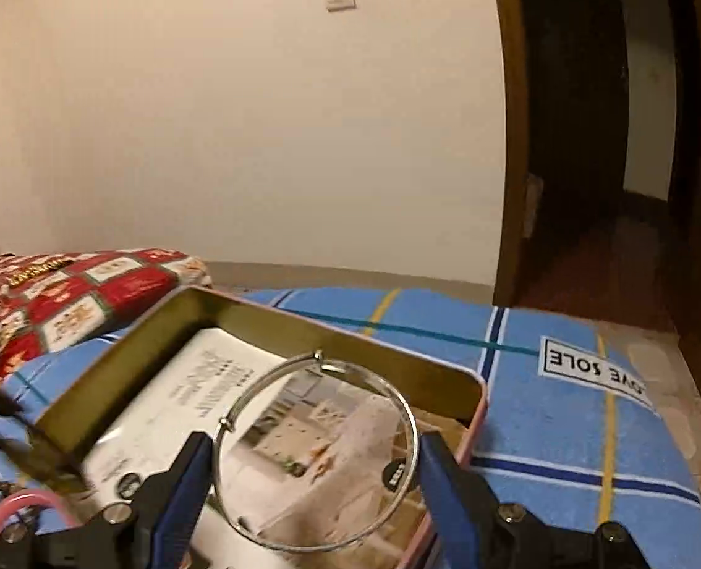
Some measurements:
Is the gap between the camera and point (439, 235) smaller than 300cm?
Yes
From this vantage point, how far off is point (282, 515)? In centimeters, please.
Looks like 14.8cm.
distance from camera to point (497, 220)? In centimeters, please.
Close to 114.3cm.
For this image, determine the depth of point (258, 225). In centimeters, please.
Close to 141.5cm.
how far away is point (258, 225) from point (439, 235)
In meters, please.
Estimated: 0.669m.
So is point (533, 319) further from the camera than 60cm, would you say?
No
